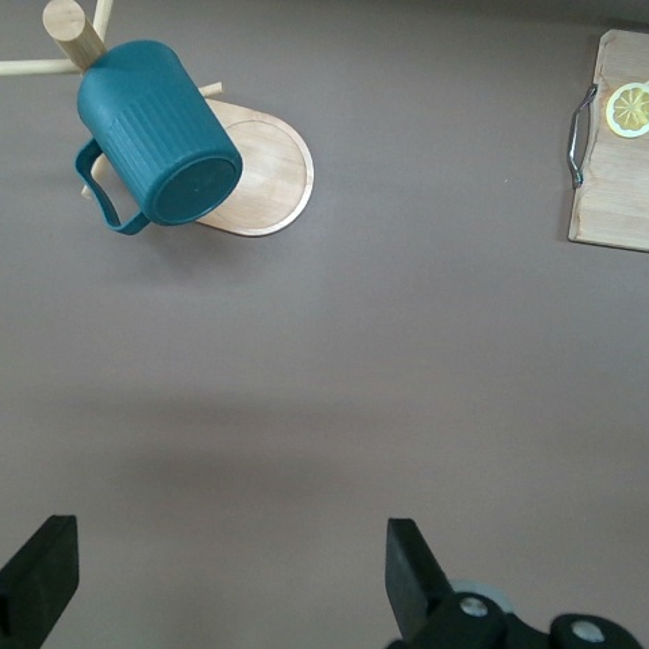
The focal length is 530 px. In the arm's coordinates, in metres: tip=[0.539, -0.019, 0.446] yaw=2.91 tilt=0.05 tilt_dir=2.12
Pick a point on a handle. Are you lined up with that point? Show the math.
Handle: at (106, 203)
Where the gripper would land: (245, 335)
Gap right in the picture ≈ -0.097 m
Gap up in the picture ≈ 0.128 m
Picture right, in the arm's axes = (cos(yaw), sin(yaw)) = (cos(2.91), sin(2.91)) = (-0.973, 0.230)
Picture up, in the arm's axes = (-sin(yaw), cos(yaw)) = (-0.230, -0.973)
Move = gap right · picture right + gap up · picture up = -0.097 · (-0.973, 0.230) + 0.128 · (-0.230, -0.973) = (0.065, -0.147) m
Target = tip + move = (0.539, -0.019) + (0.065, -0.147) = (0.604, -0.166) m
Distance to move = √(0.065² + (-0.147)²) = 0.161 m
Lined up (within 0.02 m)? 0.161 ≥ 0.02, so no
